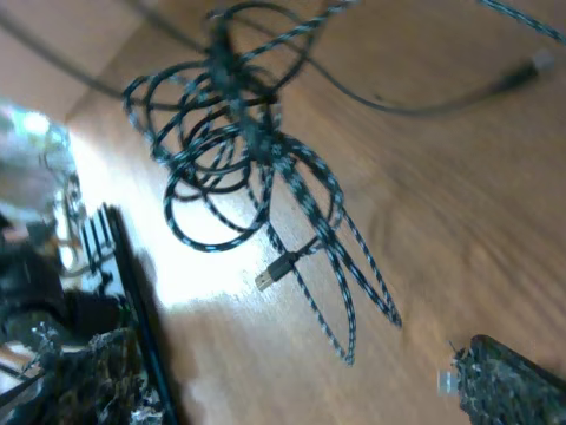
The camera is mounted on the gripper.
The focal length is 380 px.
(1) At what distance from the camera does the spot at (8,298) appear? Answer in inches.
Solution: 13.5 inches, roughly.
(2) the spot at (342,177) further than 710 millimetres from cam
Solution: Nope.
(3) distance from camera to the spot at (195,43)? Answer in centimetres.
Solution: That's 64.3 centimetres.
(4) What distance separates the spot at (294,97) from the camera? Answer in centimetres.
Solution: Approximately 46.3 centimetres.
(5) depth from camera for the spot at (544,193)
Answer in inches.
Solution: The depth is 10.8 inches.
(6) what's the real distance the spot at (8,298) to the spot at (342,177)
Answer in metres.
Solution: It's about 0.319 metres.
